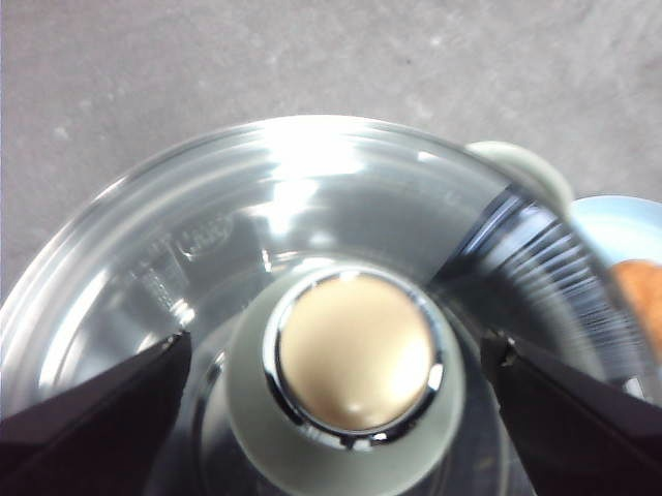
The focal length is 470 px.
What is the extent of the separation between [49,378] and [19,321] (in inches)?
0.94

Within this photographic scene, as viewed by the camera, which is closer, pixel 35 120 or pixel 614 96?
pixel 35 120

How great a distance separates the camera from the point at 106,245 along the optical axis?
0.629 feet

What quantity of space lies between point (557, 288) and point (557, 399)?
0.122 meters

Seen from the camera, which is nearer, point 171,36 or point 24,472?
point 24,472

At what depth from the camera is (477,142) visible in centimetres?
39.4

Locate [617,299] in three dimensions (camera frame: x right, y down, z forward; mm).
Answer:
(117, 21, 198)

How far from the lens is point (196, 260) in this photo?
206mm

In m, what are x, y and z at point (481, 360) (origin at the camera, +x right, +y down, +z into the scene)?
(0.041, 0.032, 0.135)

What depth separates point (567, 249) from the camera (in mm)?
208

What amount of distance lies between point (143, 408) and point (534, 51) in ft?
1.551

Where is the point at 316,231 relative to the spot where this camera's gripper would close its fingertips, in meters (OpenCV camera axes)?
(-0.010, -0.035, 0.085)

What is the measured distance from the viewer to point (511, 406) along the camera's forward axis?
0.376ft

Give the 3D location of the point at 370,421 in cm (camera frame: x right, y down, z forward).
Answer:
(0.8, 4.3, 11.6)

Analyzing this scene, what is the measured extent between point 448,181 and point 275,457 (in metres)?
0.145

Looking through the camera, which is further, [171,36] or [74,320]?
[171,36]

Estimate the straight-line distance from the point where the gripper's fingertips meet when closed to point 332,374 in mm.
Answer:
13

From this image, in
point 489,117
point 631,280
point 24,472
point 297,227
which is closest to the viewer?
point 24,472

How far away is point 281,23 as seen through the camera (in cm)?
43.7

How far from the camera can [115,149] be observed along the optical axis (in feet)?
1.193

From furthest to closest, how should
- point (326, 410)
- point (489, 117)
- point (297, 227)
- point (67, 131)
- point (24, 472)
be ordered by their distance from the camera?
1. point (489, 117)
2. point (67, 131)
3. point (297, 227)
4. point (326, 410)
5. point (24, 472)

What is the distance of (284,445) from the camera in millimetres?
123

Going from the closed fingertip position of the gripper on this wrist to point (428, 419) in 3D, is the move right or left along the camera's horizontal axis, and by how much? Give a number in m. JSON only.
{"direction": "right", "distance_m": 0.024}

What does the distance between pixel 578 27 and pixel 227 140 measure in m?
0.428

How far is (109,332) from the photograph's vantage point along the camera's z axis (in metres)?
0.192

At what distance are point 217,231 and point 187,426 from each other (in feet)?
0.280

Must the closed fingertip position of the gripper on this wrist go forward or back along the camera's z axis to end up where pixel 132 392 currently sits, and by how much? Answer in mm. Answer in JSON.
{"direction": "back", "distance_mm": 35}
